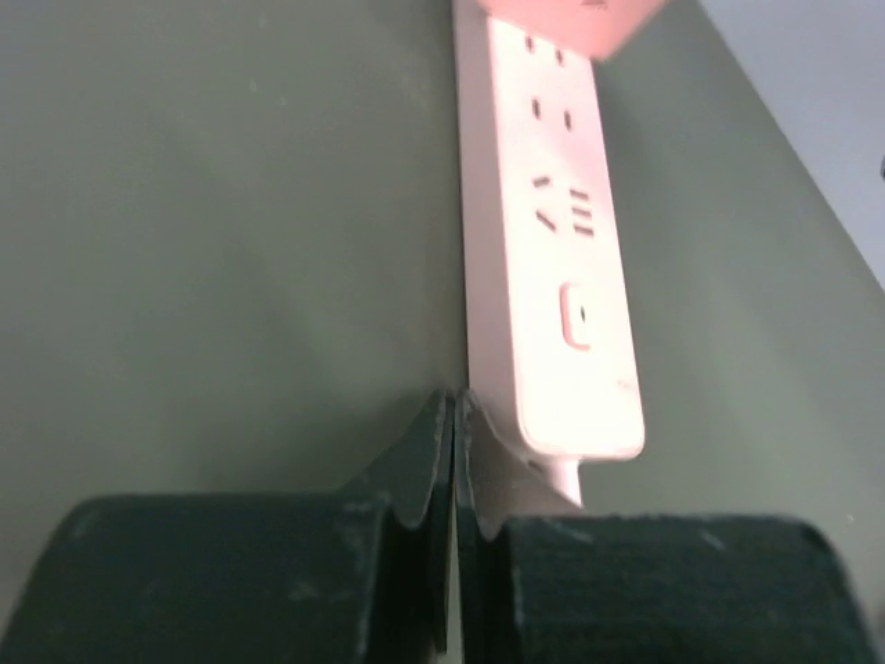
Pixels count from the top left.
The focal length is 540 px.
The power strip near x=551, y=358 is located 30 millimetres from the end effector's fingertips.
